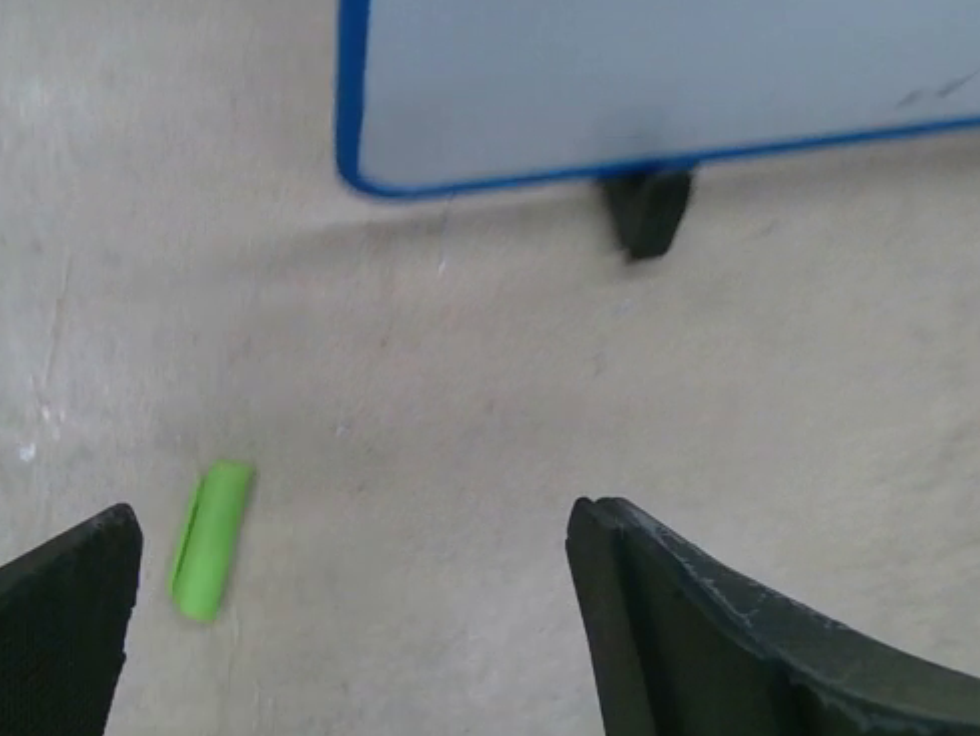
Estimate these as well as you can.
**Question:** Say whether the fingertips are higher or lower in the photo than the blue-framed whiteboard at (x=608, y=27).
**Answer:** Lower.

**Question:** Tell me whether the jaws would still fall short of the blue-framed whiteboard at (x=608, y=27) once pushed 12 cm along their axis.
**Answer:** No.

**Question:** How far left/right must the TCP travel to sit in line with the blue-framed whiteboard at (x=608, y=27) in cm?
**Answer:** Right: 4.8 cm.

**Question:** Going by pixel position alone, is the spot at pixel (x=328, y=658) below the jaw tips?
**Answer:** Yes.

